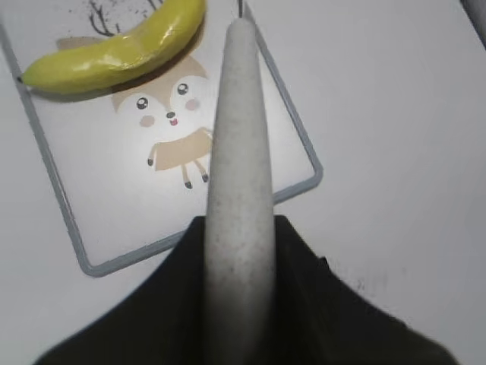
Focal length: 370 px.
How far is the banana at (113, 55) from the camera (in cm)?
31.6
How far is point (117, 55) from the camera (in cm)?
31.5
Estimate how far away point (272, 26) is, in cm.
36.2
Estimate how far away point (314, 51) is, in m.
0.361
